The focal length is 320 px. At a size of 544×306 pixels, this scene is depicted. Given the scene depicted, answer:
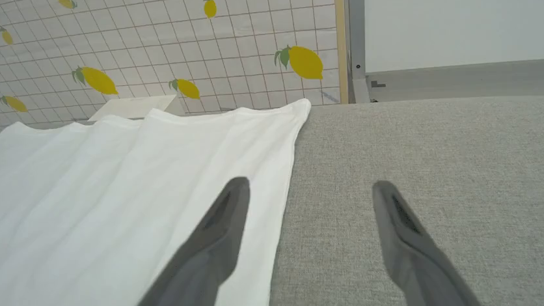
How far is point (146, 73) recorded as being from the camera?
0.909m

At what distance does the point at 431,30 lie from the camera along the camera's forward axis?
0.856m

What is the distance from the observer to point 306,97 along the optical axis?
86.1 centimetres

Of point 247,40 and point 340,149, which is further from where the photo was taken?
point 247,40

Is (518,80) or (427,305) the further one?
(518,80)

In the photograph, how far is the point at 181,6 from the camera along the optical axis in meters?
0.774

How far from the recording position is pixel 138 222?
9.06 inches

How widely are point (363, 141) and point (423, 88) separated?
0.831m

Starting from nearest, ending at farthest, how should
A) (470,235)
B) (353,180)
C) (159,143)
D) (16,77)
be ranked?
(470,235)
(353,180)
(159,143)
(16,77)

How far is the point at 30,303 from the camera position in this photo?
0.195m

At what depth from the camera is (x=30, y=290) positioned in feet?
0.666

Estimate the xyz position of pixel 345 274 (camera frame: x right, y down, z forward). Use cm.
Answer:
(4.0, 6.5, 16.8)

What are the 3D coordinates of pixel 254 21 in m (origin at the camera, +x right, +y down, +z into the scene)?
(-0.038, -0.309, 0.762)

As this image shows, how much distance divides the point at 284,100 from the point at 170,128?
0.571 m

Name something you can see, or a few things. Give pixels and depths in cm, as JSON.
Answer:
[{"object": "shirt", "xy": [78, 204], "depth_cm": 26.1}, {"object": "lemon-patterned tiled wall", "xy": [142, 9], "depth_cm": 79.5}]

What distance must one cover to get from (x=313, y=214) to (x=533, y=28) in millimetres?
975

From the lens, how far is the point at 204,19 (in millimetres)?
784

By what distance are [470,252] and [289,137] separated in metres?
0.166
